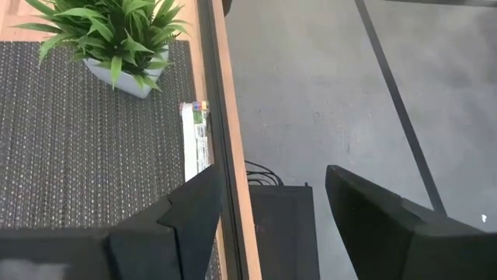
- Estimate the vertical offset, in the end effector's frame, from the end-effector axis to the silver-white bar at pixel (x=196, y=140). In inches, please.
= down 2.0
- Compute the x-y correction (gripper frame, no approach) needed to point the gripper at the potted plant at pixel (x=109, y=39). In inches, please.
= left 5.3, up 2.4
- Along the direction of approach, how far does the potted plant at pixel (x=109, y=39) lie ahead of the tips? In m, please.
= 0.140
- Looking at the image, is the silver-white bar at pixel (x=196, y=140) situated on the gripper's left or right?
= left
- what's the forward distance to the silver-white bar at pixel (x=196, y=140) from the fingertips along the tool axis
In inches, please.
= 7.3
